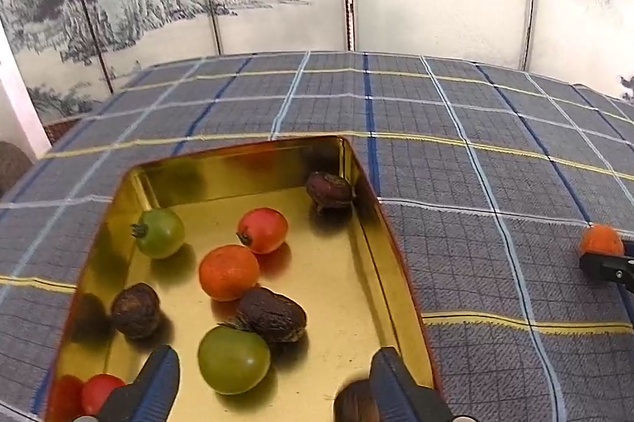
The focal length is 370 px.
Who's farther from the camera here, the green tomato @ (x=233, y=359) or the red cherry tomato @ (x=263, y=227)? the red cherry tomato
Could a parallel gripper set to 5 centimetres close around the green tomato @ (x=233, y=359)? yes
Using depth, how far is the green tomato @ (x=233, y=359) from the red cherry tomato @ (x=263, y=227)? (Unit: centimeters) 9.7 centimetres
